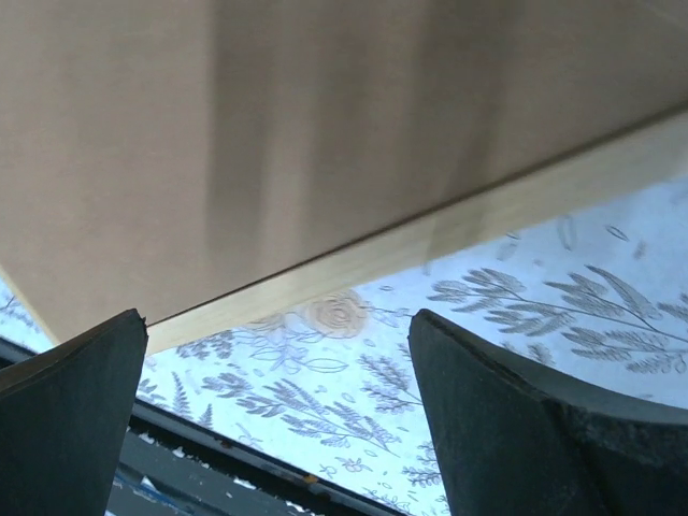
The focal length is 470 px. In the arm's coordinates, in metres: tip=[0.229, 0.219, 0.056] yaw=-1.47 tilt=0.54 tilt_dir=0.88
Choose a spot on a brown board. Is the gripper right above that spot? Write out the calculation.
Brown board: pixel (161, 145)
Going straight down, the gripper lands at: (316, 265)
Gap right in the picture ≈ -0.066 m
Gap up in the picture ≈ 0.040 m
Picture right, in the arm's axes = (cos(yaw), sin(yaw)) = (cos(-1.47), sin(-1.47)) = (0.101, -0.995)
Picture up, in the arm's axes = (-sin(yaw), cos(yaw)) = (0.995, 0.101)
Move = gap right × picture right + gap up × picture up = -0.066 × (0.101, -0.995) + 0.040 × (0.995, 0.101) = (0.033, 0.070) m
Target = tip + move = (0.229, 0.219) + (0.033, 0.070) = (0.262, 0.289) m
Length of the move = √(0.033² + 0.070²) = 0.077 m
Lined up (within 0.02 m)? 0.077 ≥ 0.02, so no
